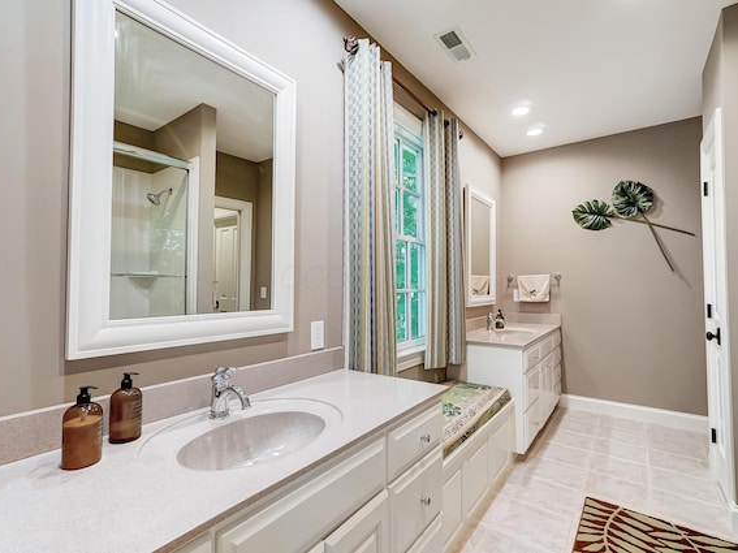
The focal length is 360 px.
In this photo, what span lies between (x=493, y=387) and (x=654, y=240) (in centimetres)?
215

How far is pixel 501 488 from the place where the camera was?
91.2 inches

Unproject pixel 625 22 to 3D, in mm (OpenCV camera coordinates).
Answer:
(1404, -1391, 1997)

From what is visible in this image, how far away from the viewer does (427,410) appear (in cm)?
134

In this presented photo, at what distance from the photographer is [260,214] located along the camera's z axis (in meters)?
1.46

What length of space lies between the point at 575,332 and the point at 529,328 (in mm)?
522

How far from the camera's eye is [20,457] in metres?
0.82

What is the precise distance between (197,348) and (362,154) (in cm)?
117

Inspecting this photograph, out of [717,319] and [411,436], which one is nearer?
[411,436]

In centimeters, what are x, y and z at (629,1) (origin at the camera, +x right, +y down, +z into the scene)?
(131, -139, 184)

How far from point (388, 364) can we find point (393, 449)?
76 cm

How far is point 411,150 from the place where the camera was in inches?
105

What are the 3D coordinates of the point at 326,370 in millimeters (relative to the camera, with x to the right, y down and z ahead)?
(-201, 436, 1665)

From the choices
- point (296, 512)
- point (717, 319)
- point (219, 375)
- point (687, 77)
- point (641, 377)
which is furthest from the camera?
point (641, 377)

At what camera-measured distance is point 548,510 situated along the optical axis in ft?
6.81

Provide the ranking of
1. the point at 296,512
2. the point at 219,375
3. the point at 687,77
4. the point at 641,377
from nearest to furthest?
the point at 296,512
the point at 219,375
the point at 687,77
the point at 641,377

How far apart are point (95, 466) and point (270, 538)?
0.43 meters

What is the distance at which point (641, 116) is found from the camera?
315 cm

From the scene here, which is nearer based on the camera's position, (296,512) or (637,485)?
(296,512)

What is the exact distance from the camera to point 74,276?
3.03 ft

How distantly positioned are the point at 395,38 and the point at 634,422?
3.78 m

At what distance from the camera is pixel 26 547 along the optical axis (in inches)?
21.1

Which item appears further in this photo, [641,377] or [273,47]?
[641,377]
